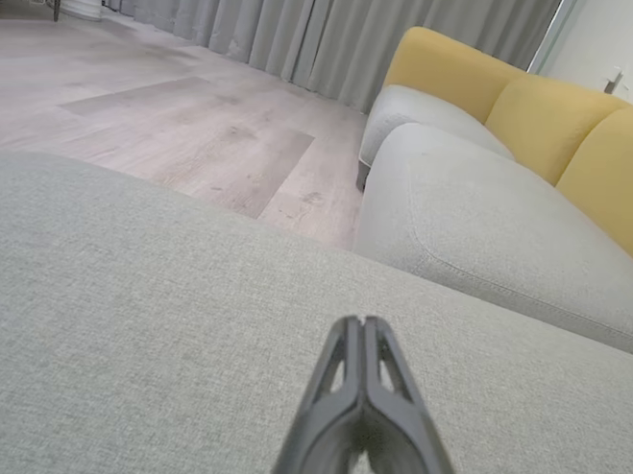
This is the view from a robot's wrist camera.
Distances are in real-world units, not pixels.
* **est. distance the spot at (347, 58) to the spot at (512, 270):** 3.20 m
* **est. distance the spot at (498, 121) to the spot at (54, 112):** 1.97 m
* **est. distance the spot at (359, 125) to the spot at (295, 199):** 1.70 m
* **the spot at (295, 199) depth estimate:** 1.56 m
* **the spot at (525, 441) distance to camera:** 0.24 m
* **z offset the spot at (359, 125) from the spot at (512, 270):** 2.50 m
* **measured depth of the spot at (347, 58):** 3.53 m
